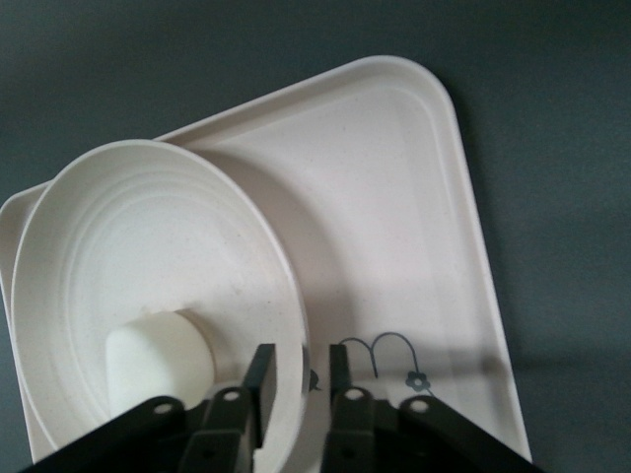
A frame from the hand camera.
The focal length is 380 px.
camera depth of the point at column 492, row 46: 0.16m
the point at column 183, row 245 distance to camera: 0.21m
the point at column 524, row 46 depth (from camera): 0.15m
distance from camera to the point at column 269, row 293: 0.19m
